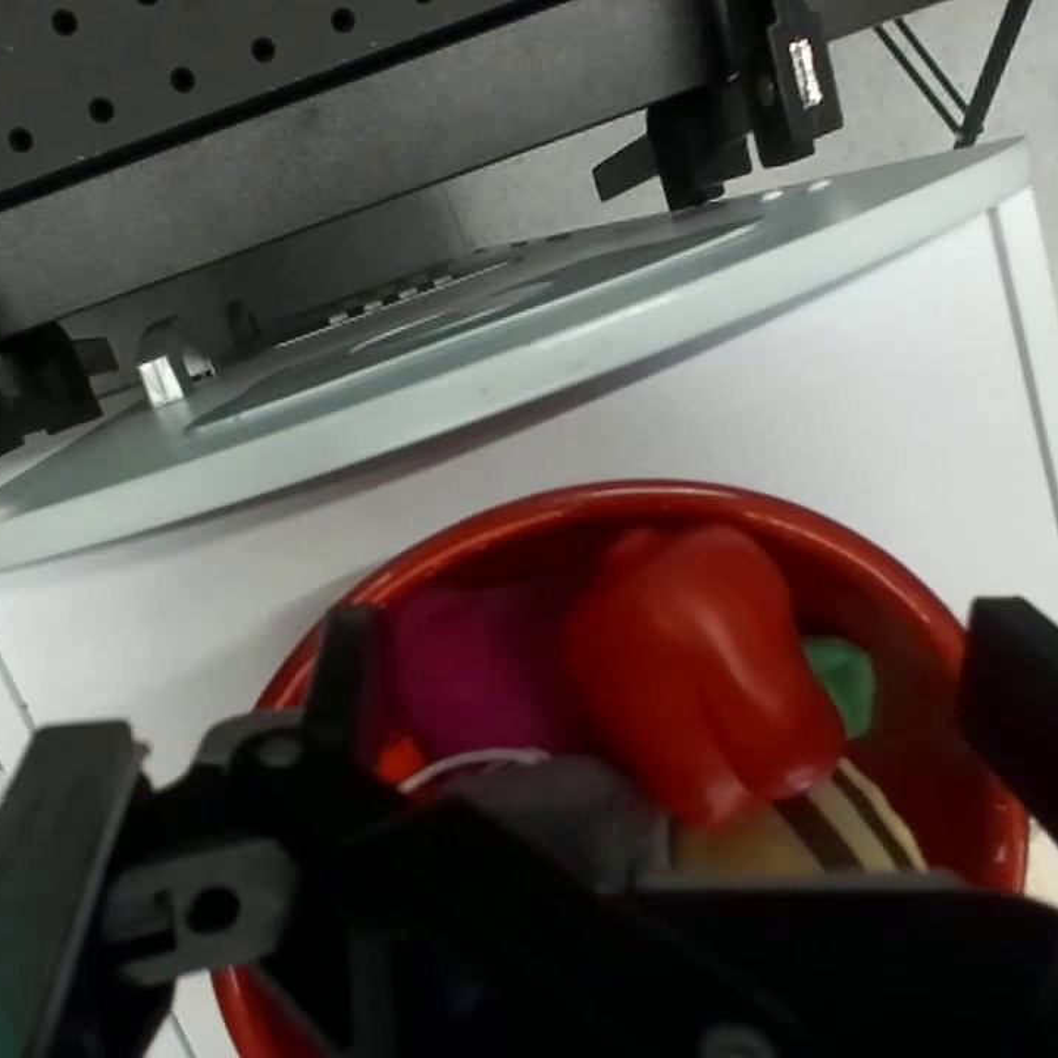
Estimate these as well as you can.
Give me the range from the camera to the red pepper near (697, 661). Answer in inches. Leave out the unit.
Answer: 6.9
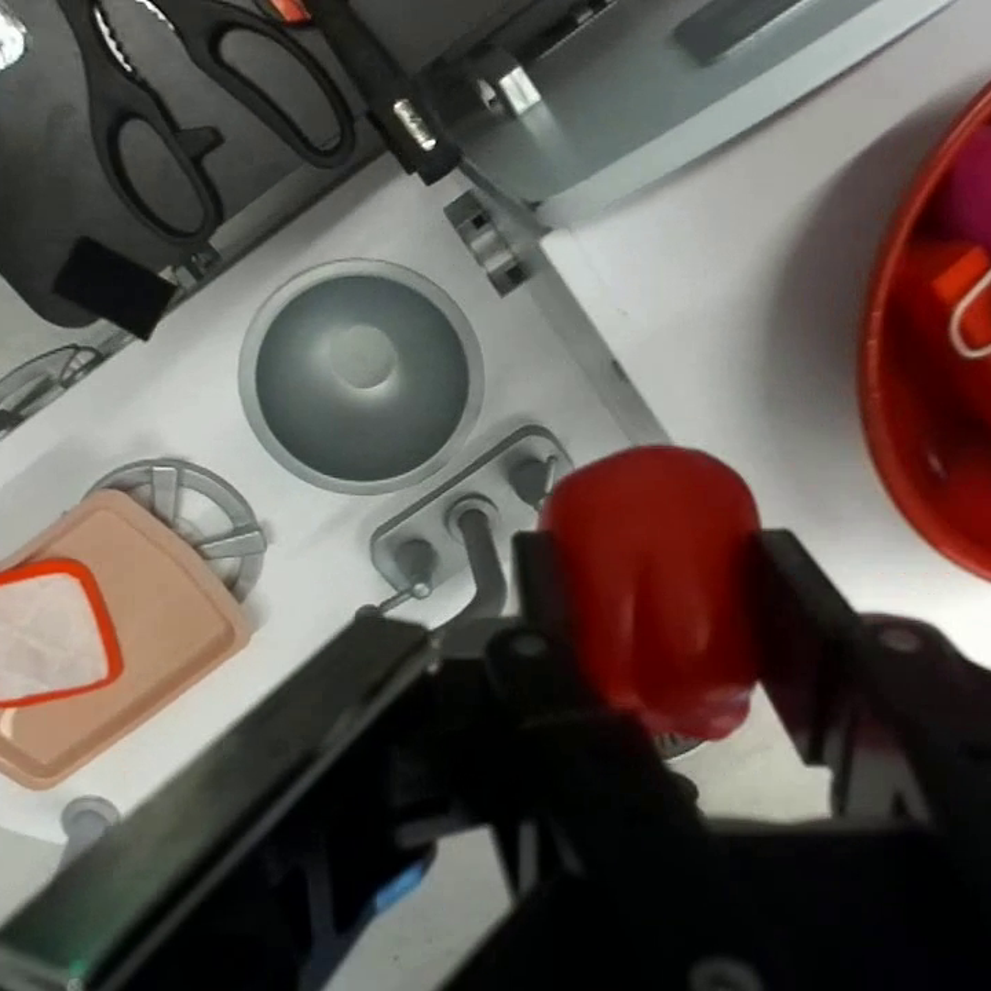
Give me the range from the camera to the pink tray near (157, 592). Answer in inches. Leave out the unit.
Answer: 27.5
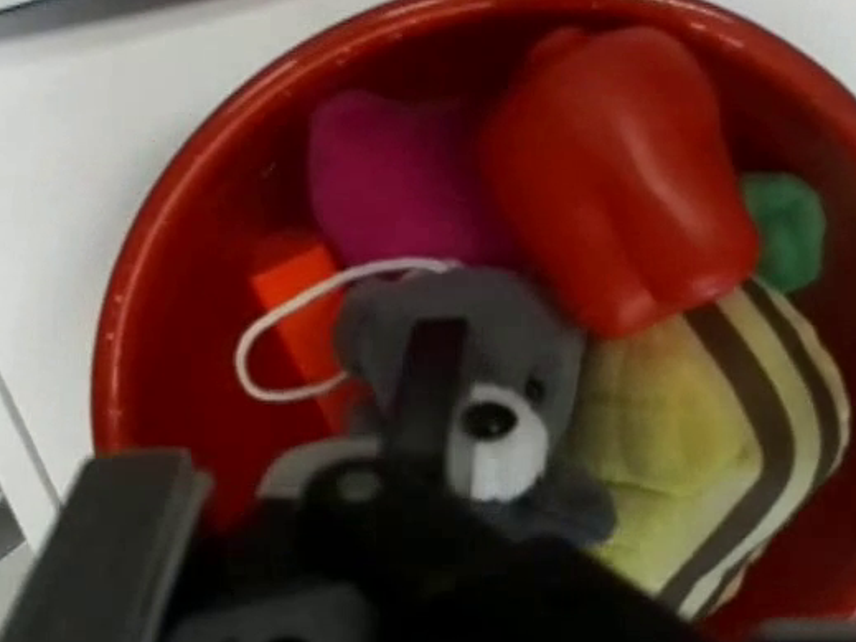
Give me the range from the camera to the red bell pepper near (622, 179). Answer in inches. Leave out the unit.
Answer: 7.5
